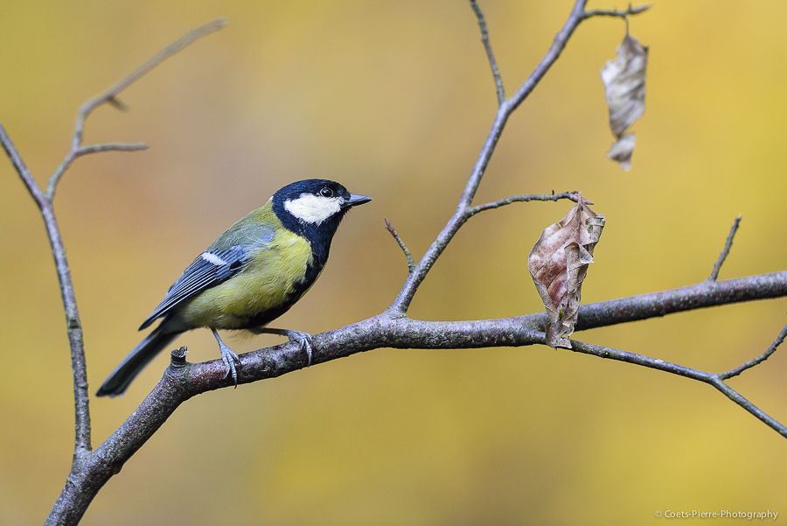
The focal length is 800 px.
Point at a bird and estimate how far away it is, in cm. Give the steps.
Pixel: (248, 276)
Edge pixels: (96, 394), (348, 192)
Apparent size = sqrt((348 - 96)^2 + (394 - 192)^2) = 323 px
True size ≈ 14.5 cm
Distance from the camera = focal length * true size / apparent size = 800 * 14.5 / 323 = 35.9 cm
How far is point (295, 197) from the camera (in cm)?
38.1
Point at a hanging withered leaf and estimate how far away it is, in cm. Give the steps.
Pixel: (564, 269)
Edge pixels: (550, 346), (580, 197)
Apparent size = sqrt((580 - 550)^2 + (346 - 197)^2) = 152 px
True size ≈ 5.0 cm
Distance from the camera = focal length * true size / apparent size = 800 * 5.0 / 152 = 26.3 cm
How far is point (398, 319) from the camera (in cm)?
28.7
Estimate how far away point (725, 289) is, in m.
0.283
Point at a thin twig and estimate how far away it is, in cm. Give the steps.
Pixel: (116, 91)
Edge pixels: (46, 187), (223, 19)
Apparent size = sqrt((223 - 46)^2 + (187 - 19)^2) = 244 px
True size ≈ 9.0 cm
Distance from the camera = focal length * true size / apparent size = 800 * 9.0 / 244 = 29.5 cm
